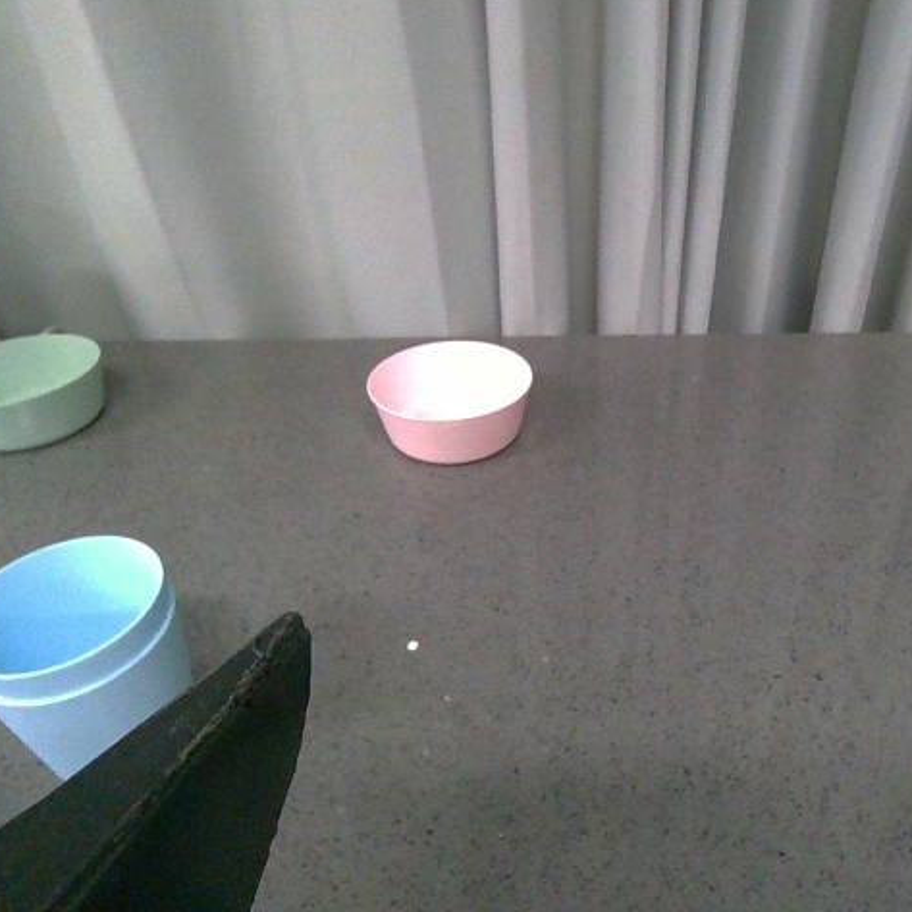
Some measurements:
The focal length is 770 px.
The lateral and vertical move bringing the gripper in line with the cup at column 66, row 641 is 22.9 cm to the left and 17.0 cm down.
In the gripper's forward direction, the gap from the tips to the cup at column 66, row 641 measures 17.6 cm.
